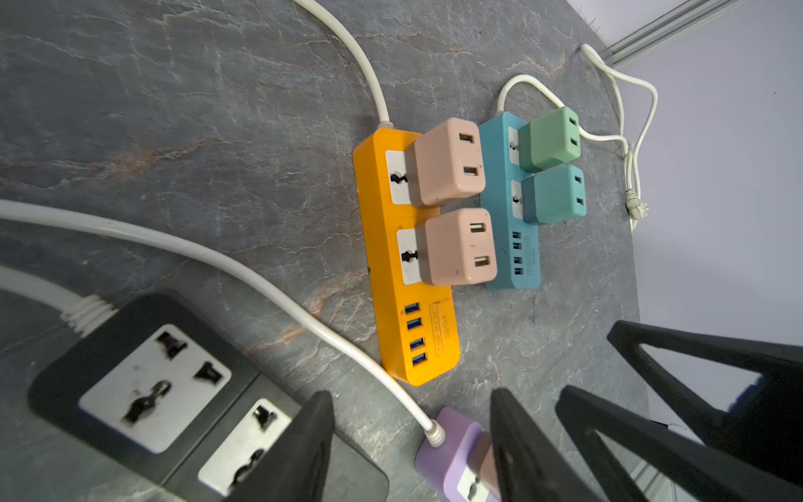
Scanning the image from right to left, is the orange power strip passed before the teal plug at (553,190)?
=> No.
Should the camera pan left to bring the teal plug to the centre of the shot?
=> No.
